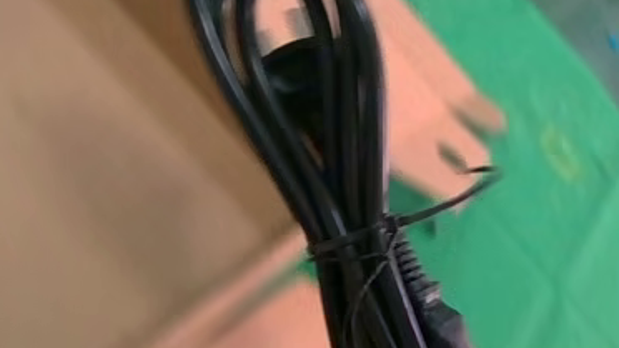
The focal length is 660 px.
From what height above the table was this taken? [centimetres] roughly 25.3 centimetres
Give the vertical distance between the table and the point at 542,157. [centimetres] roughly 0.0 centimetres
